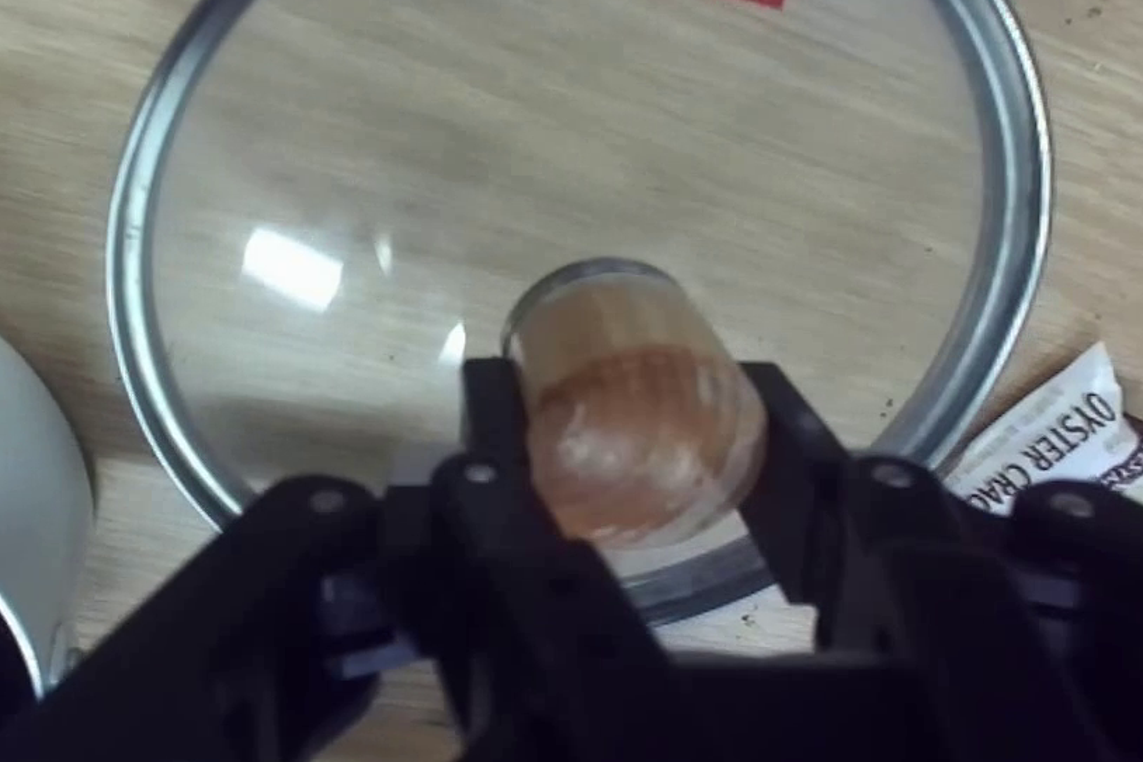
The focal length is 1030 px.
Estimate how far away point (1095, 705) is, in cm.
11.6
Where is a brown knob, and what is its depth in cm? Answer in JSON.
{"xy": [641, 395], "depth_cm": 14.8}
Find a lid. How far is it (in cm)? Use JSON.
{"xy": [615, 30], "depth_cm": 25.9}
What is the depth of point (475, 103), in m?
0.261
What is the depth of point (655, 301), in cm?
16.3
